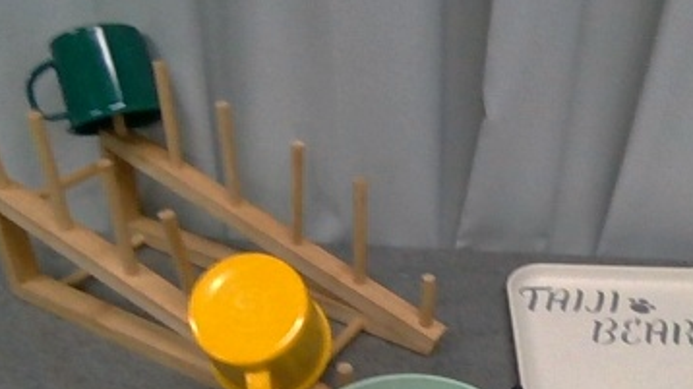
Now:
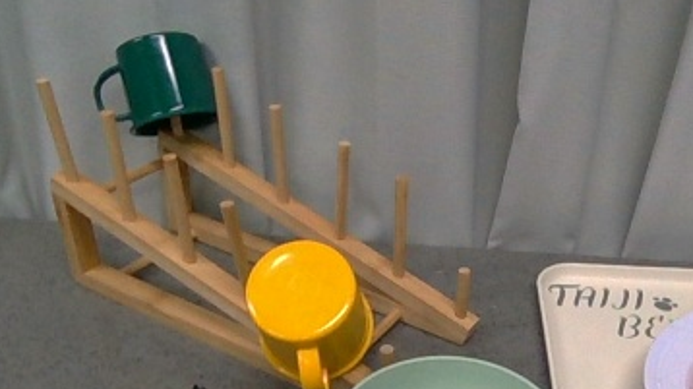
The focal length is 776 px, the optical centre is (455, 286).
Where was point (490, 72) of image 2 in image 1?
[454, 63]
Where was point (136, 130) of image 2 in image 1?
[74, 129]
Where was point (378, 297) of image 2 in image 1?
[338, 305]
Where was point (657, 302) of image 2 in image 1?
[633, 304]
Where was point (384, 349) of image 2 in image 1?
[342, 367]
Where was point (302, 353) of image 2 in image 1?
[252, 376]
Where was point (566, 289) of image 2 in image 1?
[538, 292]
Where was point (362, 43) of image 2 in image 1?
[317, 33]
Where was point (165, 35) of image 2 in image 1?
[103, 27]
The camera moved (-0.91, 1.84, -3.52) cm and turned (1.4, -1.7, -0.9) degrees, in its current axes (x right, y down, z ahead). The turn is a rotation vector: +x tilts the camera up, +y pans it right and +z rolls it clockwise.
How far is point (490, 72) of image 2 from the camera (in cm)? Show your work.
Match in image 1: (454, 63)
Lens distortion: small
With the camera's turn undone = (454, 63) rotated by (-1.4, 1.7, 0.9) degrees = (480, 83)
Parallax in y = 83 - 72 = 11 px
Pixels from centre = 83 - 286 = -203 px
Depth = (focal length * move down - pixels from centre * move ahead) / parallax = (776 * 1.84 - (-203) * (-3.52)) / 11 = (1427.84 - 714.56) / 11 = 713.28 / 11 = 64.8 cm
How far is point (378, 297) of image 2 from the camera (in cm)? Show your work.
Match in image 1: (338, 305)
Lens distortion: small
With the camera's turn undone = (338, 305) rotated by (-1.4, 1.7, 0.9) degrees = (361, 322)
Parallax in y = 322 - 297 = 25 px
Pixels from centre = 322 - 286 = 36 px
Depth = (focal length * move down - pixels from centre * move ahead) / parallax = (776 * 1.84 - 36 * (-3.52)) / 25 = (1427.84 - (-126.72)) / 25 = 1554.56 / 25 = 62.2 cm
